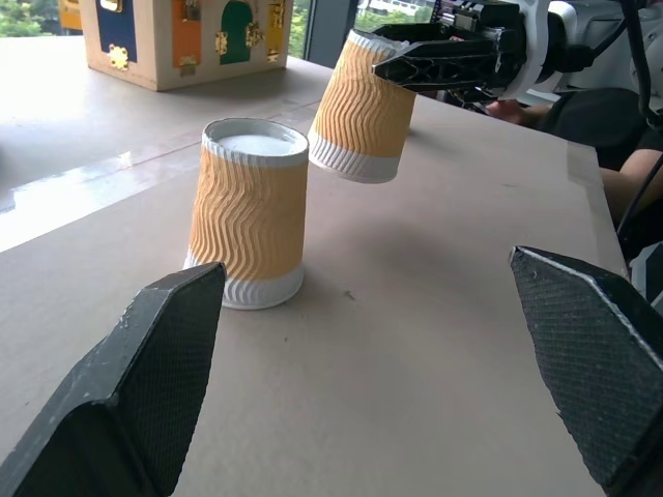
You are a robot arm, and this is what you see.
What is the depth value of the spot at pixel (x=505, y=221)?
Around 370 mm.

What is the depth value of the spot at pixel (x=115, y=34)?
Around 467 mm.

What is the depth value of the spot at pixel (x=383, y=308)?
Around 245 mm.

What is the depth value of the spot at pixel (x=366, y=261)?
Around 279 mm.

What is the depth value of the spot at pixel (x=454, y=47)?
Around 258 mm.

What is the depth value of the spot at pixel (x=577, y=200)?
Around 447 mm.

